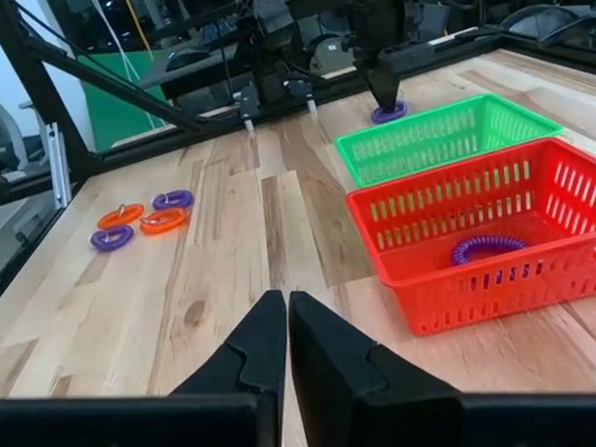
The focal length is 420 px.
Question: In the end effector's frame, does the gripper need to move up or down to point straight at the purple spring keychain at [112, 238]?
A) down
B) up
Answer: A

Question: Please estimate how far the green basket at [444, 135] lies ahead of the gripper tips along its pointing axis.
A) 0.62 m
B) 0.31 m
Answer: B

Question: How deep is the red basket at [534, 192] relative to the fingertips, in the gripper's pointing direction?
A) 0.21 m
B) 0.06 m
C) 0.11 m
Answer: A

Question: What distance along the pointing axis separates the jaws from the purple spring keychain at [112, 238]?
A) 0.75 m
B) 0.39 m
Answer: B

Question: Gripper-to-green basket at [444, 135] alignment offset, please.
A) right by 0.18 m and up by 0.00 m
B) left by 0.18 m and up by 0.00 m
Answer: A

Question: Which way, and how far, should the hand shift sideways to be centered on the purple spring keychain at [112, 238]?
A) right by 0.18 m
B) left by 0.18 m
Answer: B

